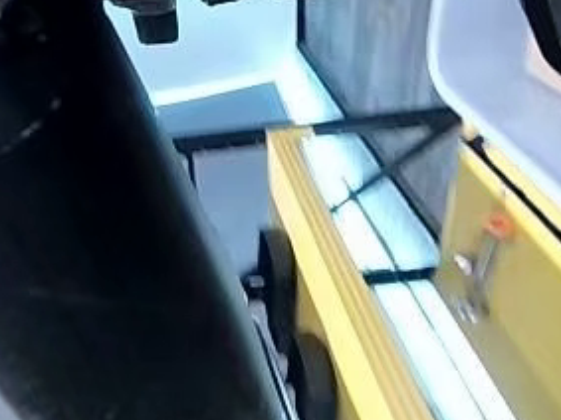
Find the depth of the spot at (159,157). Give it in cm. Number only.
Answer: 7.2
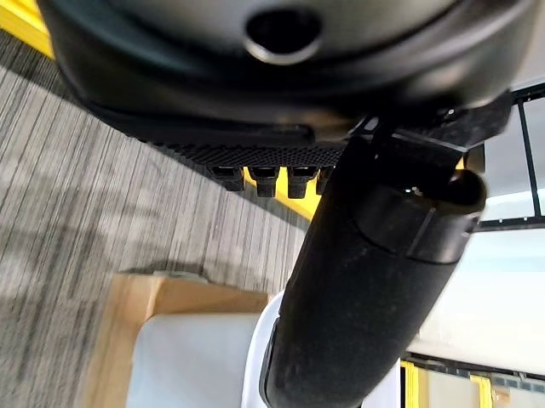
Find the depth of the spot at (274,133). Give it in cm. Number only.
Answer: 6.1
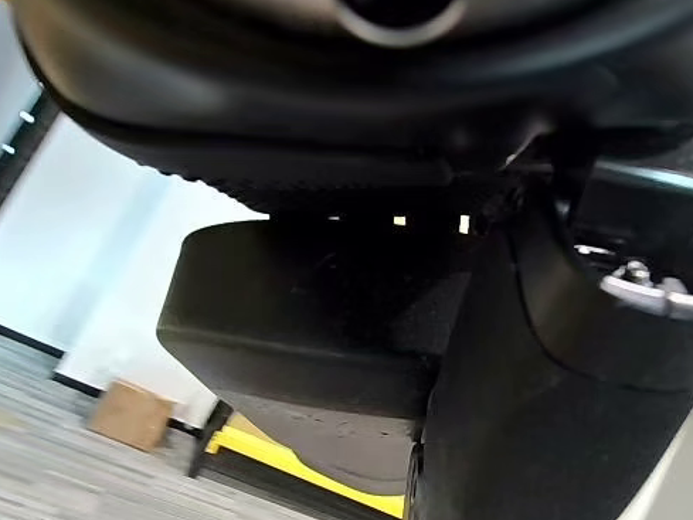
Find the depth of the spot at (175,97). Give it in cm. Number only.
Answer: 6.1
